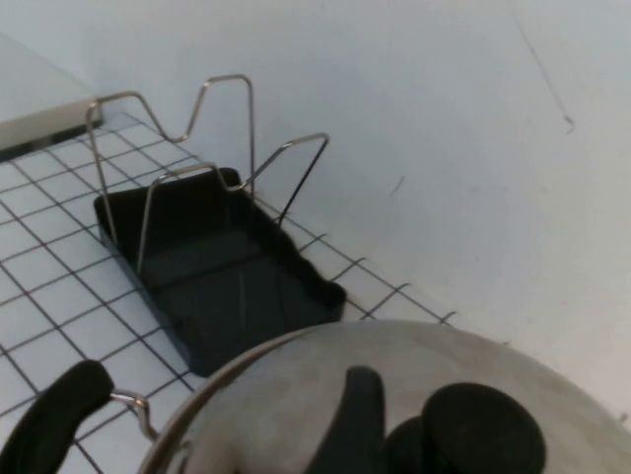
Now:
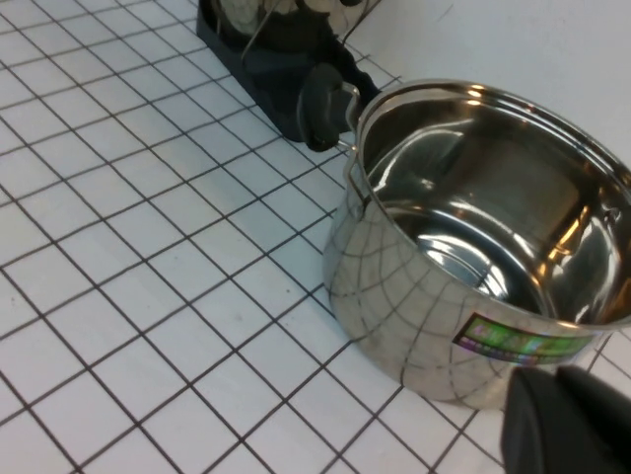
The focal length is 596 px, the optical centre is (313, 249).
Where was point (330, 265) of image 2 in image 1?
out of view
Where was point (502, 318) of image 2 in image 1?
out of view
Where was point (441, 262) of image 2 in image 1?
out of view
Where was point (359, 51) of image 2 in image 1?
[308, 231]
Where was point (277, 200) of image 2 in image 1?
out of view
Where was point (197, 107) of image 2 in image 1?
[70, 347]
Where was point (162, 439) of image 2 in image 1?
out of view
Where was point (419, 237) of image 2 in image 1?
out of view
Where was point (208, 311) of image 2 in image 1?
out of view
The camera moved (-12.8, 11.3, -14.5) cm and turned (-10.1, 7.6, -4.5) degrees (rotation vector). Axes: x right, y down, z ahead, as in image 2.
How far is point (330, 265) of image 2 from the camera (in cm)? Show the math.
Same point in image 1: out of view, so can't triangulate
Depth ≈ 44.1 cm
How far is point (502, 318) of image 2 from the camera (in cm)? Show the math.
Same point in image 1: out of view, so can't triangulate
Depth ≈ 33.8 cm
